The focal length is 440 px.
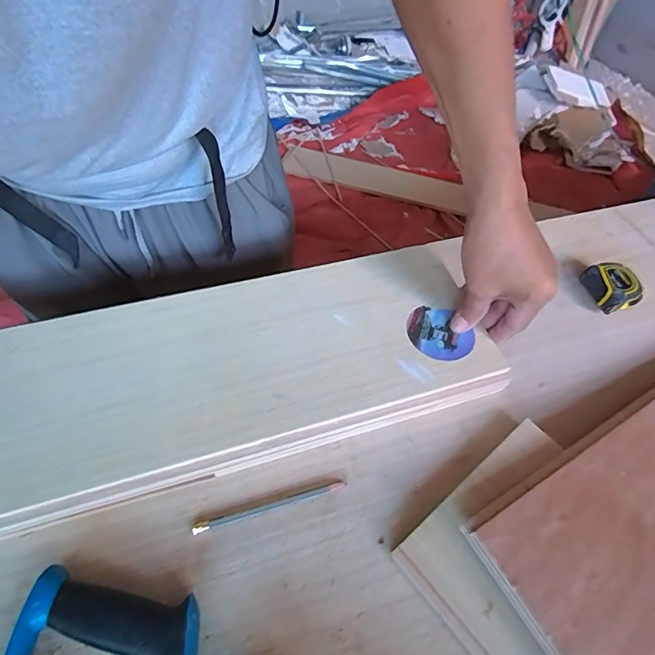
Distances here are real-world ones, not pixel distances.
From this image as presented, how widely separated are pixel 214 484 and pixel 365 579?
0.151 meters

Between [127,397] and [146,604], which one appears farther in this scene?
[127,397]

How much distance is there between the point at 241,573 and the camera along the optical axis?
1.153ft

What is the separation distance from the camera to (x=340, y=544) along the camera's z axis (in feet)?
1.212

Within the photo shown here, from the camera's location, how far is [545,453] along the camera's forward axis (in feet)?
1.354

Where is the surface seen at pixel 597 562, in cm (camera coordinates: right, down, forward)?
(20.5, 17.9, 33.7)

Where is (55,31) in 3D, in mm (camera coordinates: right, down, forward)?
(-132, -144, 211)

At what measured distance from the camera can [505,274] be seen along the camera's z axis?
0.392m

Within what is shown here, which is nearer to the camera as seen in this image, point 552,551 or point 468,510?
point 552,551

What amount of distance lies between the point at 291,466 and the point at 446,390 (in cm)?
16.6

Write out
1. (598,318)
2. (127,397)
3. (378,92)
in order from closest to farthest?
(127,397) → (598,318) → (378,92)

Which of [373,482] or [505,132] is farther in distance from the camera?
[373,482]

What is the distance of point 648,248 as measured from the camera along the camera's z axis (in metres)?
0.623

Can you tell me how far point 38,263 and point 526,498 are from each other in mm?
594

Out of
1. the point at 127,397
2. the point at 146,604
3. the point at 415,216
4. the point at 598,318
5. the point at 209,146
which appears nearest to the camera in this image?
the point at 146,604

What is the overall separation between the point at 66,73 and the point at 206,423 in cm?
27.1

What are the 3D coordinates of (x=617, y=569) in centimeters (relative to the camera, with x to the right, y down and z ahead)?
(21.9, 18.3, 33.5)

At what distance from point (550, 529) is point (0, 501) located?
429 millimetres

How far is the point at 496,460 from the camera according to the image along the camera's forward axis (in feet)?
1.326

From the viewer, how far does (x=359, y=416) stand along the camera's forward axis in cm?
40.8

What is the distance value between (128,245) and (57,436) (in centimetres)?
27.9

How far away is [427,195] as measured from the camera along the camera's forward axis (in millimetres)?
1865

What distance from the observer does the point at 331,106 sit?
7.125ft
